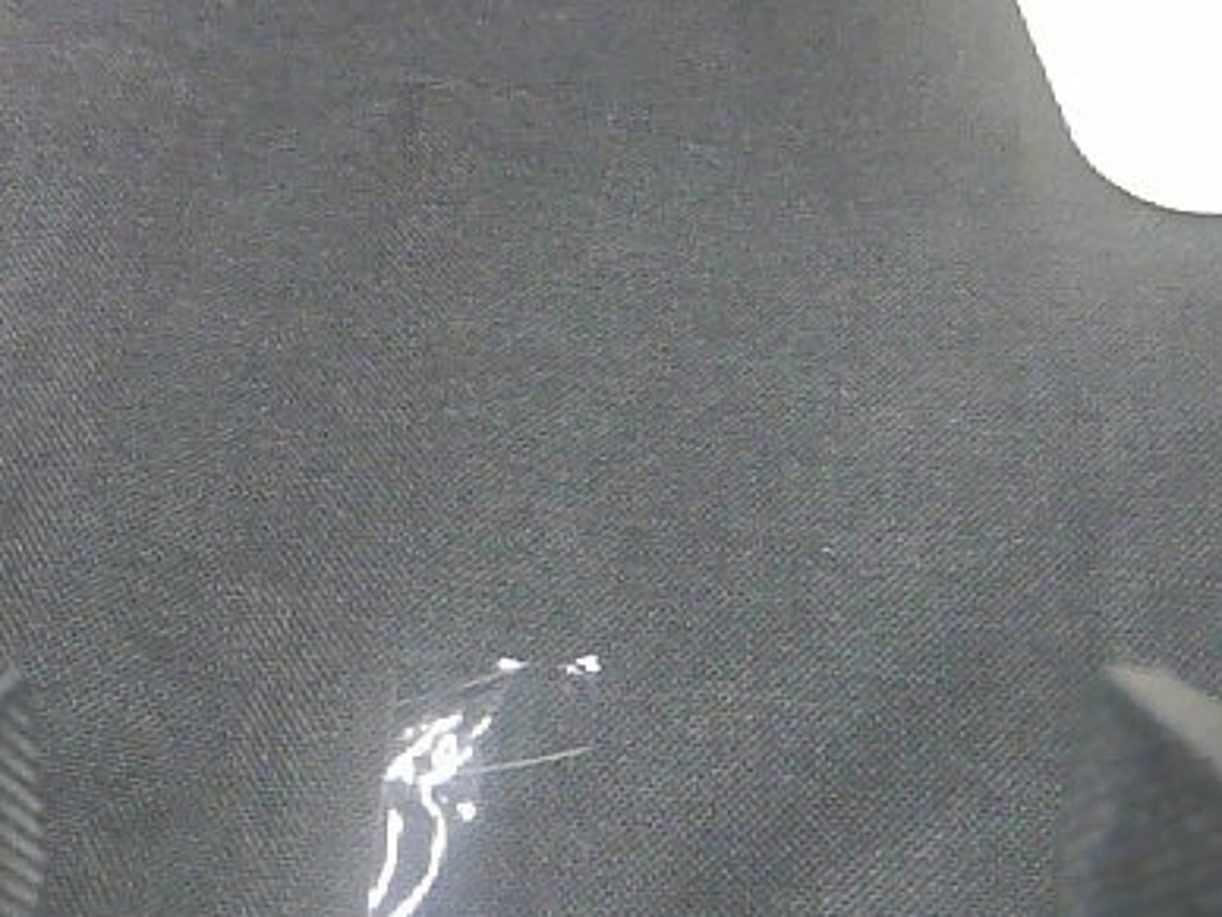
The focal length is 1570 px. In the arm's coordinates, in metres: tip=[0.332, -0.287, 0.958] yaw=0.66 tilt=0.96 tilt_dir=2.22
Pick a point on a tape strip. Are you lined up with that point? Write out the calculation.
Tape strip: pixel (442, 820)
Where the gripper would land, going straight down: below the image
Offset right in the image ≈ -0.016 m
Offset up in the image ≈ 0.068 m
Image right, in the arm's axes = (cos(yaw), sin(yaw)) = (cos(0.66), sin(0.66)) = (0.790, 0.613)
Image up, in the arm's axes = (-sin(yaw), cos(yaw)) = (-0.613, 0.790)
Move = offset right · image right + offset up · image up = -0.016 · (0.790, 0.613) + 0.068 · (-0.613, 0.790) = (-0.054, 0.044) m
Goal = tip + move = (0.332, -0.287) + (-0.054, 0.044) = (0.278, -0.243) m
Distance to move = √((-0.054)² + 0.044²) = 0.070 m
Lined up (within 0.02 m)? 0.070 ≥ 0.02, so no
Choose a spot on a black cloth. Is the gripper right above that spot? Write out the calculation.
Black cloth: pixel (489, 149)
Where the gripper would land, going straight down: below the image
Offset right in the image ≈ -0.009 m
Offset up in the image ≈ 0.255 m
Image right, in the arm's axes = (cos(yaw), sin(yaw)) = (cos(0.66), sin(0.66)) = (0.790, 0.613)
Image up, in the arm's axes = (-sin(yaw), cos(yaw)) = (-0.613, 0.790)
Move = offset right · image right + offset up · image up = -0.009 · (0.790, 0.613) + 0.255 · (-0.613, 0.790) = (-0.163, 0.196) m
Goal = tip + move = (0.332, -0.287) + (-0.163, 0.196) = (0.169, -0.091) m
Distance to move = √((-0.163)² + 0.196²) = 0.255 m
Lined up (within 0.02 m)? 0.255 ≥ 0.02, so no
